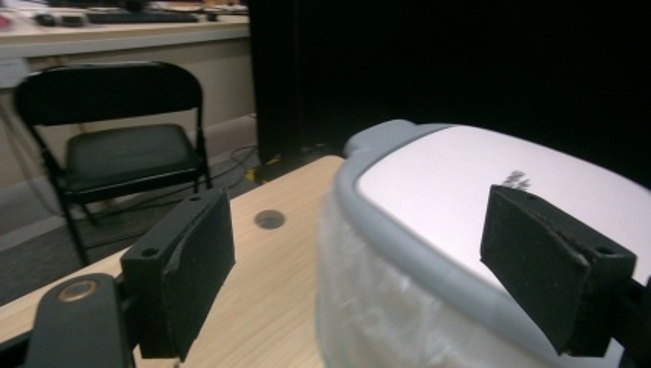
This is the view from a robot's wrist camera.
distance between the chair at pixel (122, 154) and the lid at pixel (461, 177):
47.3in
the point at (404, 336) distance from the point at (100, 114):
40.2in
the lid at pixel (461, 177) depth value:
8.2in
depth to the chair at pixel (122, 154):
44.2in
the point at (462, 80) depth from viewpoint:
48.1in
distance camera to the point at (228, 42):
64.2in
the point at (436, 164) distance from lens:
8.6in
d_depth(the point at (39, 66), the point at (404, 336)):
37.6in
